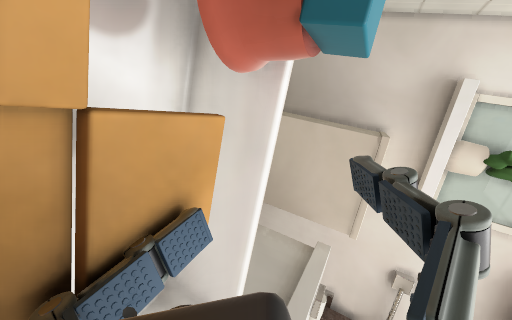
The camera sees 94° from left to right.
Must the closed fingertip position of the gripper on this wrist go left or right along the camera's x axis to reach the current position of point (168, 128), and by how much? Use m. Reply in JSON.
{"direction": "left", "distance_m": 0.049}

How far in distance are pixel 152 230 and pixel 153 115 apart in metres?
0.07

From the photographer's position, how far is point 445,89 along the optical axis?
1023 mm

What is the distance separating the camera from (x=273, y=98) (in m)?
0.25

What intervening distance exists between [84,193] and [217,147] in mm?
90

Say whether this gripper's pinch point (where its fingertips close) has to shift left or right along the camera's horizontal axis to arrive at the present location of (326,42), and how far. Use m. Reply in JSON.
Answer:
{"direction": "right", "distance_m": 0.043}

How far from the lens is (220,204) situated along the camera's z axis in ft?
1.00

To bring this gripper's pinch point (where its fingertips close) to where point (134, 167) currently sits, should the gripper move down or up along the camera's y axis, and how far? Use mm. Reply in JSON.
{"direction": "up", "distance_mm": 23}

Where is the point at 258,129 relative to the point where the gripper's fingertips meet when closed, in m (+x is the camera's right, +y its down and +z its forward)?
(0.000, -0.061, 0.097)

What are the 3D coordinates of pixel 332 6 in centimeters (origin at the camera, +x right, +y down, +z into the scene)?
(3.9, -7.8, 12.2)

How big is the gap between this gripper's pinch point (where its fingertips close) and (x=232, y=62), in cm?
9.8

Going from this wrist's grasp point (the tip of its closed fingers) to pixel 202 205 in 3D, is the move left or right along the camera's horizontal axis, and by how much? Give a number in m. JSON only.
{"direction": "left", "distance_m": 0.043}

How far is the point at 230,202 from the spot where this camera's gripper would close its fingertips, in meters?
0.13

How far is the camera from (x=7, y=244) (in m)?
0.09

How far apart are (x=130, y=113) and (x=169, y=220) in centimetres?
7.3

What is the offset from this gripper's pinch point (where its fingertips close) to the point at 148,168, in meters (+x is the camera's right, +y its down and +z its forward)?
(-0.058, -0.023, -0.046)

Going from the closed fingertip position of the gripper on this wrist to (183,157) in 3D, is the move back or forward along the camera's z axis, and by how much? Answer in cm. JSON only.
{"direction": "back", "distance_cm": 2.4}

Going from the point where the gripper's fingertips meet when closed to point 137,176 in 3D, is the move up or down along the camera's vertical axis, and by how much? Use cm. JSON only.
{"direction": "up", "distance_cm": 1.9}

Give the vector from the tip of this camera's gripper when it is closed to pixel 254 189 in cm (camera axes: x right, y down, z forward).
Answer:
(-0.4, 0.7, 11.0)

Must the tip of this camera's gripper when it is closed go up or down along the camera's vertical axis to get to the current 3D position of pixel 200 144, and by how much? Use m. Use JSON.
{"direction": "up", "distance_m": 0.037}
